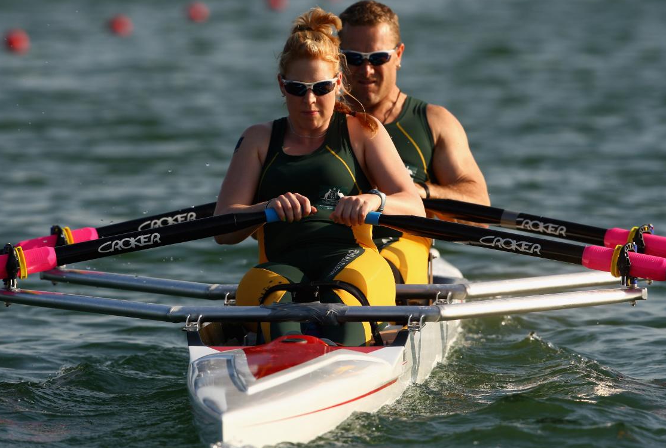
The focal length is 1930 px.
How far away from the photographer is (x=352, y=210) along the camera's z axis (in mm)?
9156

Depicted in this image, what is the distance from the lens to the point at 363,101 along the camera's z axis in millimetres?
12079

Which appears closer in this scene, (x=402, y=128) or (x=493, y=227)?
(x=402, y=128)

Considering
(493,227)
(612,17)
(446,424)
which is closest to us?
(446,424)

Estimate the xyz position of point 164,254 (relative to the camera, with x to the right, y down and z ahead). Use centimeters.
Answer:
(-147, 27, 1686)

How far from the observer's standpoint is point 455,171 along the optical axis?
12.0 metres

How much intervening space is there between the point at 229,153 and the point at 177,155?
0.66 metres

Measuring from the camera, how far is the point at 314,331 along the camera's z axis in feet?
30.0

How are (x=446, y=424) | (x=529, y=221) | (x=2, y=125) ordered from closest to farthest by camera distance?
(x=446, y=424) → (x=529, y=221) → (x=2, y=125)

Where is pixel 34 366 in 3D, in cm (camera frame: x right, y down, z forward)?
(-178, 85, 1148)

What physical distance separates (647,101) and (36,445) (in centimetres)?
2149

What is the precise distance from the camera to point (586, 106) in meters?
28.6

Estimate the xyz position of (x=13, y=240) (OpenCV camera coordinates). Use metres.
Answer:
(-2.80, 0.14, 16.89)

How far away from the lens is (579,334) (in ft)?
42.1

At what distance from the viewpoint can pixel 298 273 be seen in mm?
9414

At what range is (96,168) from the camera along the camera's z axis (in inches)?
893

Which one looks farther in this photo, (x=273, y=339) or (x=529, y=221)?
(x=529, y=221)

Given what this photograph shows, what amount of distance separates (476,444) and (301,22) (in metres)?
2.45

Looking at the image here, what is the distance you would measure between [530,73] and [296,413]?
2636cm

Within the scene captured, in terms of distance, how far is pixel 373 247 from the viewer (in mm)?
9875

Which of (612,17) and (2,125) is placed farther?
(612,17)

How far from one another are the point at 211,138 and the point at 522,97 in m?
6.62

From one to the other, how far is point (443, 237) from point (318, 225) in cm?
80
